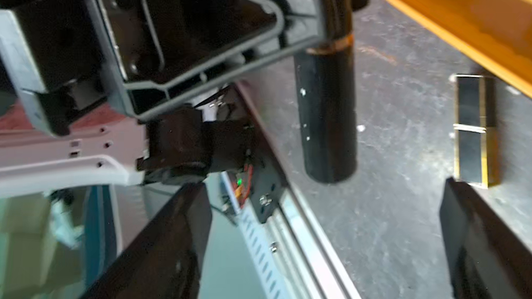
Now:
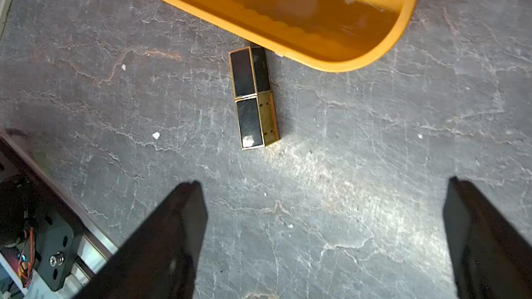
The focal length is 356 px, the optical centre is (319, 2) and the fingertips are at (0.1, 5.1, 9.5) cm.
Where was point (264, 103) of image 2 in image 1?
[488, 141]
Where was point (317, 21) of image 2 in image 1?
out of view
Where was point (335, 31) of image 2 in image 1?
out of view
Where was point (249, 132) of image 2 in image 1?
[469, 167]
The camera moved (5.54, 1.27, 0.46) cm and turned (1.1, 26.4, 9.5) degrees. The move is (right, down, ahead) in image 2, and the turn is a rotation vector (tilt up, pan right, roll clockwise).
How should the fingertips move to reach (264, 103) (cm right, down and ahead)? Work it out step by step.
Same point in image 1: (488, 141)
Lens distortion: small
Without the rotation = (488, 141) rotated by (-1.1, -26.4, -9.5) degrees = (332, 119)
Shift in x = 332 − 264 = 68 px
Pixels from centre = 332 − 319 = 13 px
Depth = (focal length × move right − pixels from centre × move ahead) / shift = (356 × 5.54 − 13 × 0.46) / 68 = (1972.24 − 5.98) / 68 = 1966.26 / 68 = 28.9 cm
Right of the camera ≈ -4.5 cm
Down from the camera ≈ 7.7 cm
Offset = (right, down, depth) − fingertips = (-4.5, 7.7, 28.9) − (0.1, 5.1, 9.5) = (-4.6, 2.6, 19.4) cm
Would closing now pinch that exact spot? no
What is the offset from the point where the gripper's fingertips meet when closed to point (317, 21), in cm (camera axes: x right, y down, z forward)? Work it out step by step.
Same point in image 1: out of view, so can't triangulate
Estimated depth ≈ 28.4 cm
Right of the camera = (x − centre x) × depth / focal length = (317 − 319) × 28.4 / 356 = -0.2 cm
Down from the camera = (y − centre y) × depth / focal length = (21 − 2) × 28.4 / 356 = 1.5 cm
Offset = (right, down, depth) − fingertips = (-0.2, 1.5, 28.4) − (0.1, 5.1, 9.5) = (-0.3, -3.6, 18.9) cm
Would closing now pinch that exact spot? no
